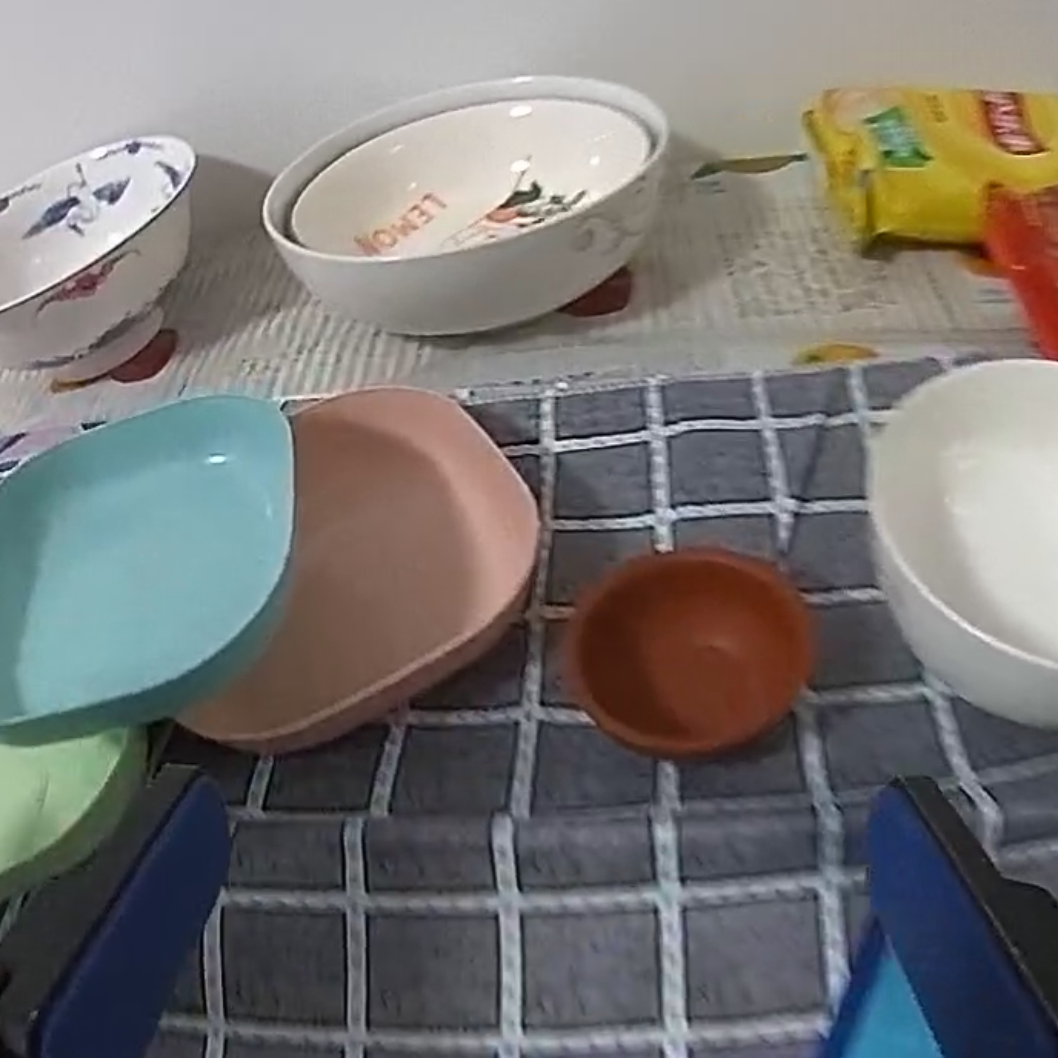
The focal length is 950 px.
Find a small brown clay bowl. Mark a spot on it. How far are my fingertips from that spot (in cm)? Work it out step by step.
Where the fingertips would meet: pixel (552, 793), depth ~ 12.9 cm
Small brown clay bowl: pixel (692, 646), depth ~ 28.9 cm
Ahead = object depth - fingertip depth = 28.9 - 12.9 = 16.0 cm
Right of the fingertips ~ 4.5 cm
Down from the fingertips ~ -0.1 cm
Straight-line distance = sqrt(ahead**2 + right**2 + down**2) = sqrt(16.0**2 + 4.5**2 + (-0.1)**2) = 16.6 cm
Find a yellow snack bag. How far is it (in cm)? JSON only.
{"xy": [914, 160], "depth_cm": 39.8}
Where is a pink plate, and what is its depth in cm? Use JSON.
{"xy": [411, 562], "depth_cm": 33.5}
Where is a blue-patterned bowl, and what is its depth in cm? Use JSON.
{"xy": [77, 319], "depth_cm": 42.2}
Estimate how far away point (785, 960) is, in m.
0.22
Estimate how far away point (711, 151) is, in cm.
52.3
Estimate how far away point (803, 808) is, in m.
0.24
